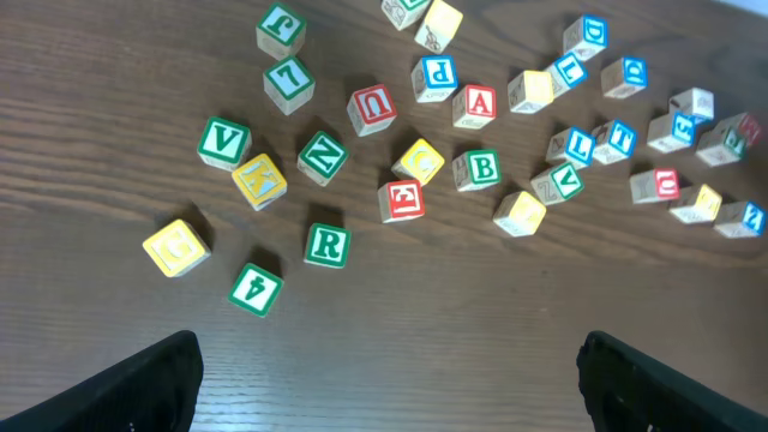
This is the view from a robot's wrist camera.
If the yellow block located at (177, 250) were stacked directly on top of the yellow-topped cube located at (420, 163), which way would the yellow block located at (177, 250) have to shift sideways in the image: right or left? Right.
In a mirror-image copy of this picture, where would the green-framed cube located at (225, 142) be relative to the yellow-topped cube located at (420, 163): left or right? Right.
If the green cube located at (329, 240) were nudged slightly rightward in the image, would it get farther sideways from the yellow block located at (177, 250)? Yes.
